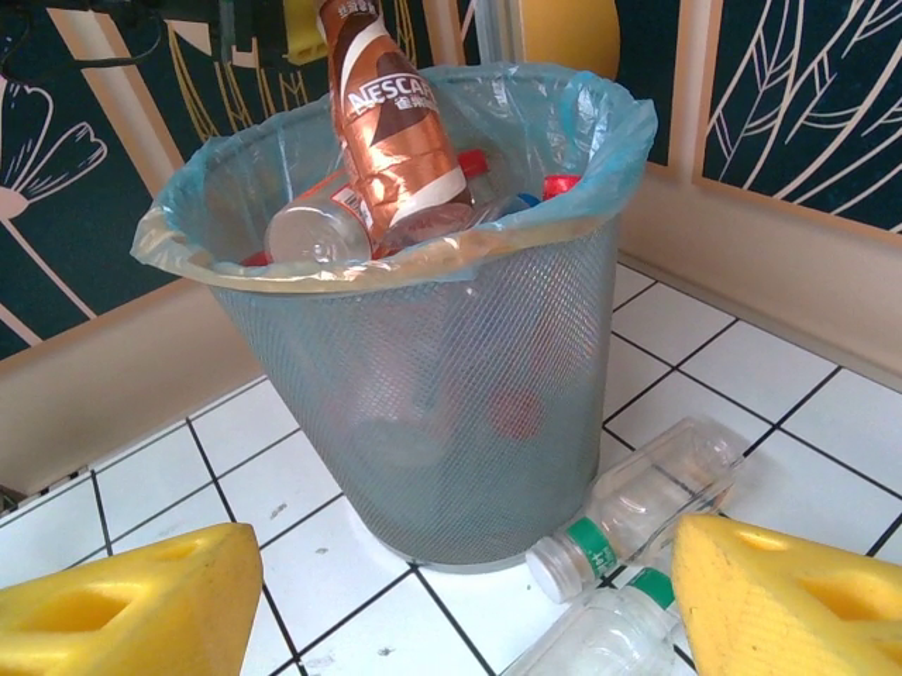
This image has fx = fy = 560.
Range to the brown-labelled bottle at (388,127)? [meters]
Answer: Roughly 0.276 m from the viewpoint.
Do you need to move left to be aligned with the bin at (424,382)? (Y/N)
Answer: Y
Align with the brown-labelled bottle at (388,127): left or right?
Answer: I'd say left.
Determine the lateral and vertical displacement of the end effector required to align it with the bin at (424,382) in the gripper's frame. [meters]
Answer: It's 0.015 m left and 0.062 m down in the gripper's frame.
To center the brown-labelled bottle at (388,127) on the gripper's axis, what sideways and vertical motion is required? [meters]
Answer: You'd move 0.034 m left and 0.046 m up.
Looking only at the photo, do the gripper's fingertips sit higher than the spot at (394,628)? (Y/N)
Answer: Y.
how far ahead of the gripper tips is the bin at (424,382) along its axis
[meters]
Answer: The bin at (424,382) is 0.160 m ahead.
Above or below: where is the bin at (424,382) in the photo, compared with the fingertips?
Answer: In the photo, the bin at (424,382) is above the fingertips.
